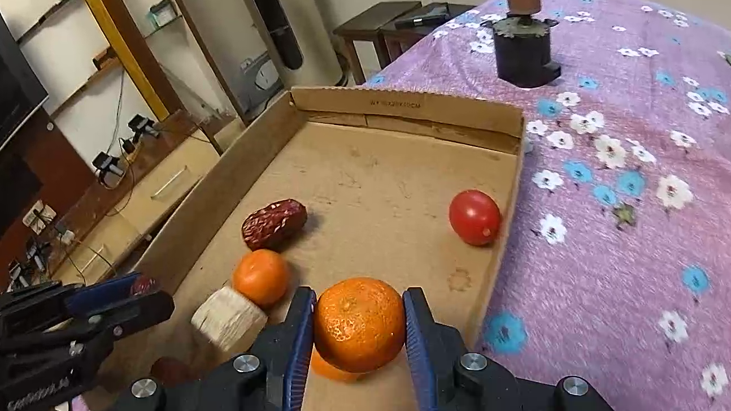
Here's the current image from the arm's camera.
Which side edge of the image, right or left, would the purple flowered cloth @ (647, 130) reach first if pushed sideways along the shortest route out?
right
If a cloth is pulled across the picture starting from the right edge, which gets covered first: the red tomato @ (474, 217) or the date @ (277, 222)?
the red tomato
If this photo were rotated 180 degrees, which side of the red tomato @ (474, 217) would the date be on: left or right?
right
